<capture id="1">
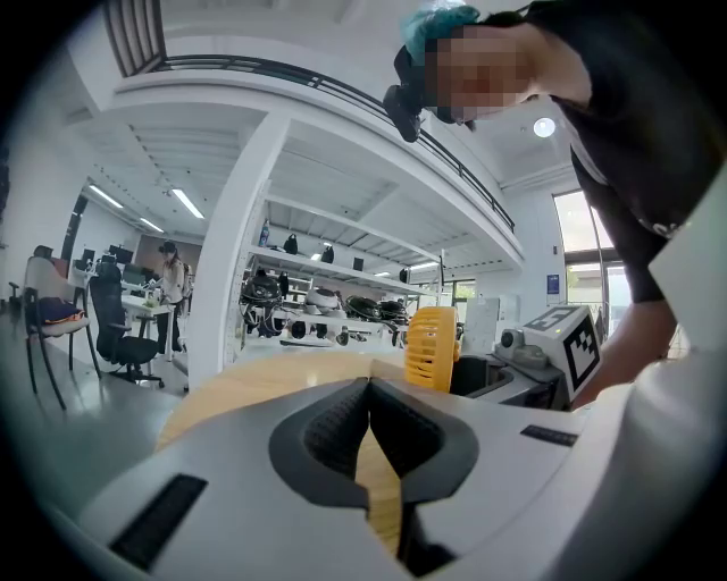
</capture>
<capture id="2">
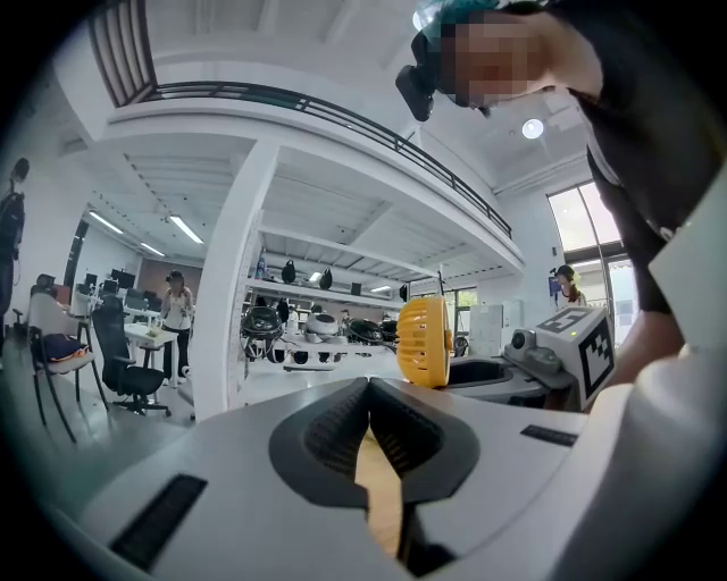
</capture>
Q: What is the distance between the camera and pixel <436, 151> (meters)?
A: 2.88 m
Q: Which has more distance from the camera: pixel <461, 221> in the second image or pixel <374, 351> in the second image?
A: pixel <461, 221> in the second image
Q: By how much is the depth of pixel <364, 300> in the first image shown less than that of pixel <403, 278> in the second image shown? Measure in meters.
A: 0.59 m
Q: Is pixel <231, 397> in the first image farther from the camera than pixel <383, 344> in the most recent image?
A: no
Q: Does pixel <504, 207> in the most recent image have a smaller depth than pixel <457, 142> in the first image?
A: no
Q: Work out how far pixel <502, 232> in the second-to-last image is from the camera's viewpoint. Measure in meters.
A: 2.64 m
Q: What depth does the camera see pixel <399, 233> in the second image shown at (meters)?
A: 3.06 m
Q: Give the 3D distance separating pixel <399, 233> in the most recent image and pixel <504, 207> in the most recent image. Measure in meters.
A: 3.74 m
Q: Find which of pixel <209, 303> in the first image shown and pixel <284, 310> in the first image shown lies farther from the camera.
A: pixel <284, 310> in the first image shown
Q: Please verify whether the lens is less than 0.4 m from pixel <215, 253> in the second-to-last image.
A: no
